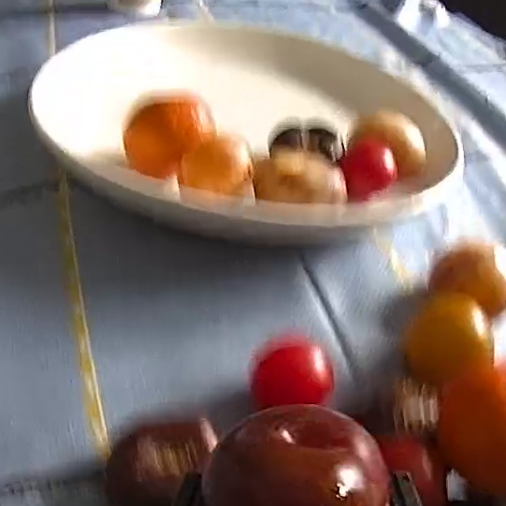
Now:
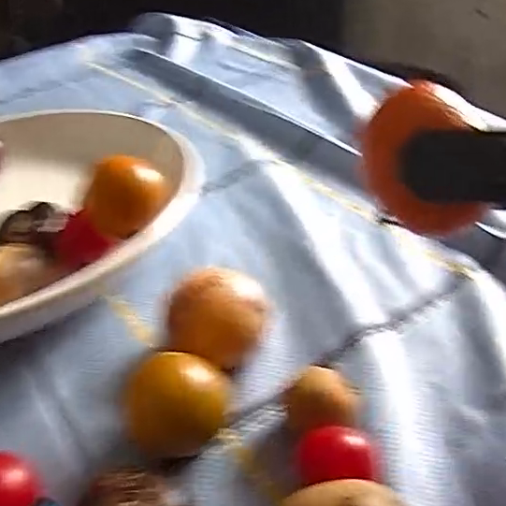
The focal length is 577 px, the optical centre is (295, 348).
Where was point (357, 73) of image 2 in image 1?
out of view
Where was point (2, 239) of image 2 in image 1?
[284, 146]
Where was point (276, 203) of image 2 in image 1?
[505, 196]
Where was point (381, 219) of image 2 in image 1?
out of view
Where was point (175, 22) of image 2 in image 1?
out of view
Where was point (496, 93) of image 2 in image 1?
out of view
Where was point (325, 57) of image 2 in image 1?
out of view
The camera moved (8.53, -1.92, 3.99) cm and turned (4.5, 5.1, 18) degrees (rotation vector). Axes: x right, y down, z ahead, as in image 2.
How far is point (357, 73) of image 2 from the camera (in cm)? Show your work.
Same point in image 1: out of view, so can't triangulate
Estimated depth ≈ 49.8 cm
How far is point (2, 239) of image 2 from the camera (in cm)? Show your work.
Same point in image 1: (284, 146)
Lens distortion: too large to triangulate
Estimated depth ≈ 25.8 cm
